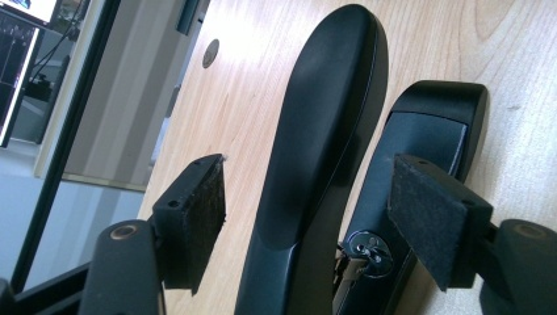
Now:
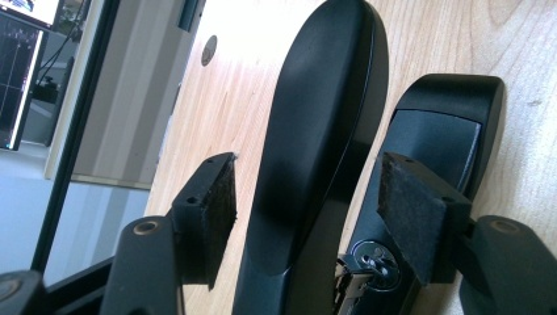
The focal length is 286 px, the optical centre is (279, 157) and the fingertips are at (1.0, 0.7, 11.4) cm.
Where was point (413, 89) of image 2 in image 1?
[406, 94]
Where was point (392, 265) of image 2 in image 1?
[385, 255]
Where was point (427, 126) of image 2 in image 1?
[419, 127]
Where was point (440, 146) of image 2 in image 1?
[430, 145]
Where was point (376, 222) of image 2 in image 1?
[371, 214]
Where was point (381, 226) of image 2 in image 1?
[377, 219]
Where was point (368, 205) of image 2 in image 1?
[364, 199]
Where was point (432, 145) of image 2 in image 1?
[423, 143]
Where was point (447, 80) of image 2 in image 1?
[437, 86]
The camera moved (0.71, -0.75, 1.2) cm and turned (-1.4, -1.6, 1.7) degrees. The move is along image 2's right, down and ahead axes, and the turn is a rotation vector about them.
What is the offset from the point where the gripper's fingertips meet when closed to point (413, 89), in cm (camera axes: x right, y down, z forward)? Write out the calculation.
Match in image 1: (406, 94)
Lens distortion: small
With the camera's turn undone = (406, 94) rotated by (1.4, 1.6, -1.7) degrees = (414, 82)
Shift in y = 82 - 89 = -7 px, too small to triangulate
Depth ≈ 15.9 cm
Right of the camera = (x - centre x) × depth / focal length = (413 - 279) × 15.9 / 286 = 7.4 cm
Down from the camera = (y - centre y) × depth / focal length = (89 - 157) × 15.9 / 286 = -3.8 cm
Offset = (right, down, depth) - fingertips = (7.4, -3.8, 15.9) - (1.0, 0.7, 11.4) = (6.4, -4.5, 4.5) cm
Between the fingers? no
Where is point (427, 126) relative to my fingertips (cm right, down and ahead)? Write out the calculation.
Match in image 1: (419, 127)
Lens distortion: small
With the camera's turn undone = (419, 127) rotated by (1.4, 1.6, -1.7) degrees = (428, 115)
Shift in y = 115 - 126 = -11 px
Pixels from centre = 115 - 157 = -42 px
Depth = (focal length × move down - pixels from centre × move ahead) / shift = (286 × (-0.75) - (-42) × 1.2) / (-11) = (-214.5 - (-50.4)) / (-11) = -164.1 / (-11) = 14.9 cm
Right of the camera = (x - centre x) × depth / focal length = (427 - 279) × 14.9 / 286 = 7.7 cm
Down from the camera = (y - centre y) × depth / focal length = (126 - 157) × 14.9 / 286 = -1.6 cm
Offset = (right, down, depth) - fingertips = (7.7, -1.6, 14.9) - (1.0, 0.7, 11.4) = (6.7, -2.3, 3.5) cm
Between the fingers? no
